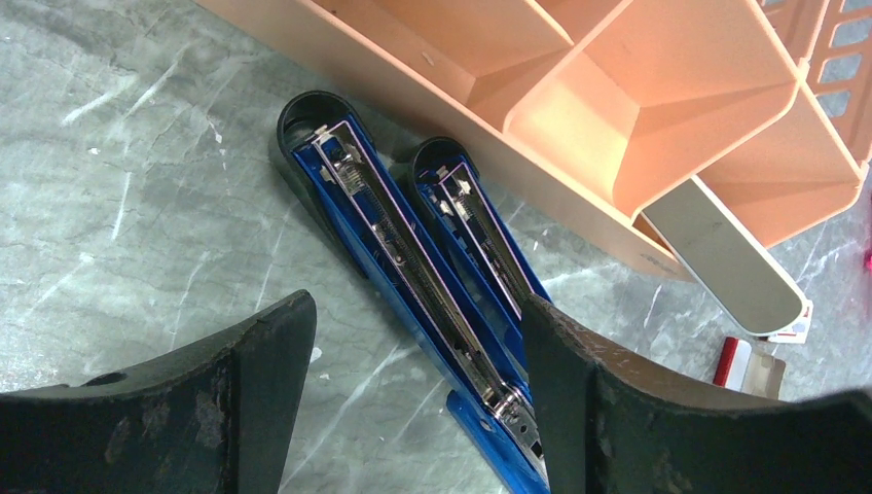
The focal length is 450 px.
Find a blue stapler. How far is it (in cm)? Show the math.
Position in the image: (422, 234)
Edge pixels: (396, 312), (507, 232)
Span in the image = √((507 − 396)² + (312 − 232)²) = 137 px
Physical span ≈ 5.3 cm
Depth = focal length × physical span / span in the image = 450 × 5.3 / 137 = 17.4 cm
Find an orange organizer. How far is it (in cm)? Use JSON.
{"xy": [604, 98], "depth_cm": 19.5}
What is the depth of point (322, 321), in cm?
16.8
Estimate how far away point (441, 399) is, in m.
0.20
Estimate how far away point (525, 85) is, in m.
0.14
